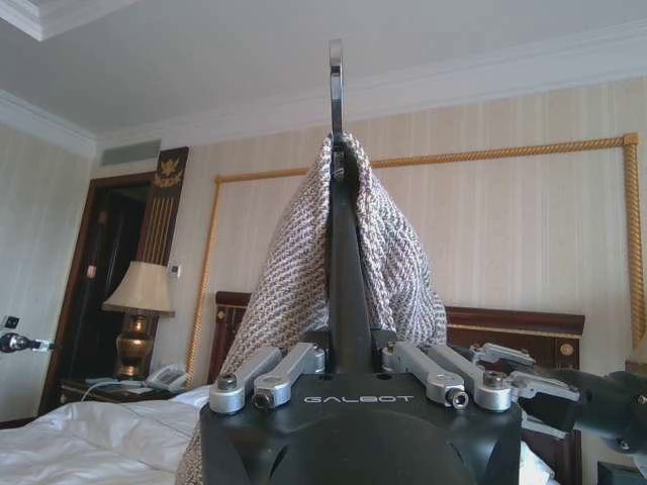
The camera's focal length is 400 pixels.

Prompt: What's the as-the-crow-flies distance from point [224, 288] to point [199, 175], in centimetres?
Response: 91 cm.

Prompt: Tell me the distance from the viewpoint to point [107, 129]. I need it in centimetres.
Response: 345 cm.

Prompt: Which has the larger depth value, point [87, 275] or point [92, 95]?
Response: Point [87, 275].

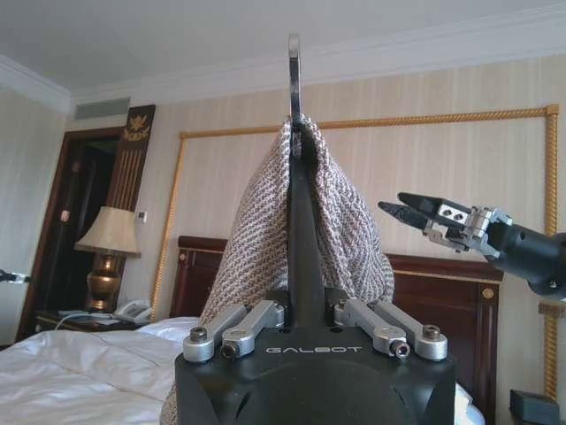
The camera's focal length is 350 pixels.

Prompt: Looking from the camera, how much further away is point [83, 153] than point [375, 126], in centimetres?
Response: 142 cm.

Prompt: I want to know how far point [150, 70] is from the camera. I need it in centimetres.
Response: 285 cm.

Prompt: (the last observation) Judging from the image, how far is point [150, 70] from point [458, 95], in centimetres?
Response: 233 cm.

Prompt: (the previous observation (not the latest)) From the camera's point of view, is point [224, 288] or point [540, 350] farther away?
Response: Point [224, 288].

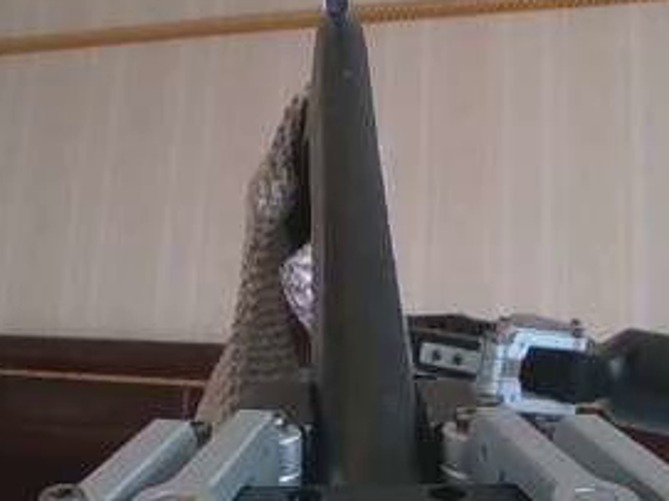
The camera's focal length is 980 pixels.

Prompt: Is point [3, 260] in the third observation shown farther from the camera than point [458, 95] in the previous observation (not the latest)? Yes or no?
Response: Yes.

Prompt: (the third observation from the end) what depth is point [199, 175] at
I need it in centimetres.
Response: 293 cm.

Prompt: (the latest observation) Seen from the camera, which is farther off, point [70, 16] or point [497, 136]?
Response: Point [70, 16].

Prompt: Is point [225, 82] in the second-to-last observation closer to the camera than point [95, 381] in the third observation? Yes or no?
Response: No.

